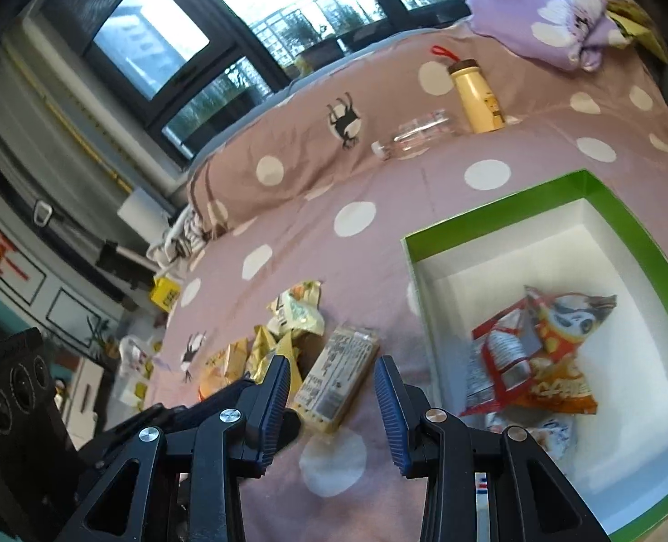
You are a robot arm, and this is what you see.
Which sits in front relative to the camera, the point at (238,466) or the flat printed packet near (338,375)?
The point at (238,466).
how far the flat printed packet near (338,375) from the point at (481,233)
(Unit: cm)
18.7 cm.
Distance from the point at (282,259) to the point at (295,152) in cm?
26.0 cm.
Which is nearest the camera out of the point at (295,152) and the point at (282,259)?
The point at (282,259).
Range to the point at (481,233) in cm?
22.8 cm.
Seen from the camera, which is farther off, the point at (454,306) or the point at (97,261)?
The point at (97,261).
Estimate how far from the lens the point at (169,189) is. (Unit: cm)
119.8 cm.
